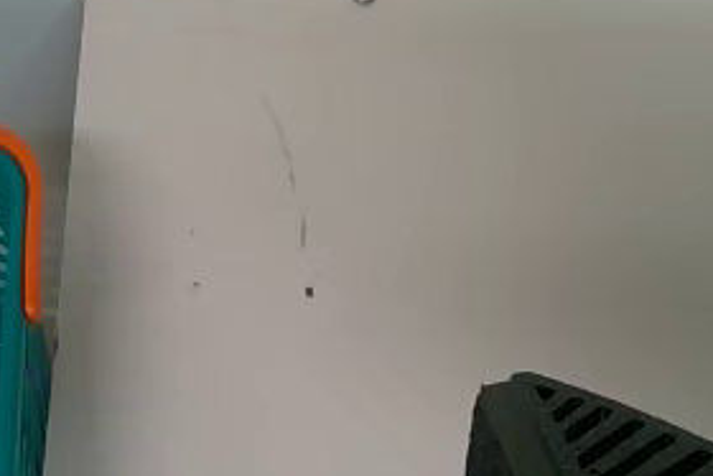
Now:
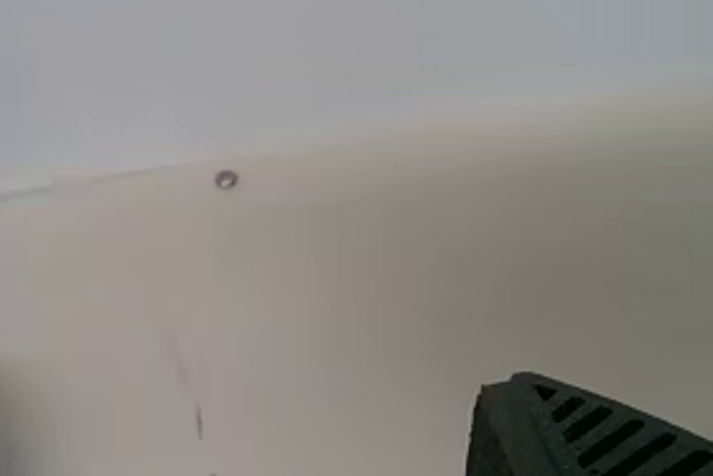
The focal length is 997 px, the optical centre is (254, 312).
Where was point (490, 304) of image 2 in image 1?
[623, 162]
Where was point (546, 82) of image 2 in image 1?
out of view
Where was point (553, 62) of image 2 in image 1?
out of view
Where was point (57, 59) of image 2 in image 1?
out of view
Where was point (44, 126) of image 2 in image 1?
out of view
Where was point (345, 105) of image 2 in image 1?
out of view
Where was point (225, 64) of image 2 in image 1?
out of view
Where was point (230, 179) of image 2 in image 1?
out of view
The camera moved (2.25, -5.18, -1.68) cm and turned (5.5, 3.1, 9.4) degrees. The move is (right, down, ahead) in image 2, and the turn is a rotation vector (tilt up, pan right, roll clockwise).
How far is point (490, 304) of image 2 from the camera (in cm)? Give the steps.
In image 1: (623, 162)
Lens distortion: small
Without the rotation = (623, 162) rotated by (-5.5, -3.1, -9.4) degrees = (538, 208)
Disparity in y = 208 − 304 = -96 px
Pixels from centre = 208 − 312 = -104 px
Depth = (focal length × move down − pixels from centre × move ahead) ÷ disparity = (997 × (-5.18) − (-104) × (-1.68)) ÷ (-96) = (-5164.46 − 174.72) ÷ (-96) = -5339.18 ÷ (-96) = 55.6 cm
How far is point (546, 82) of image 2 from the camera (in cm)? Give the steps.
In image 1: out of view, so can't triangulate
Depth by eye ≈ 62.6 cm
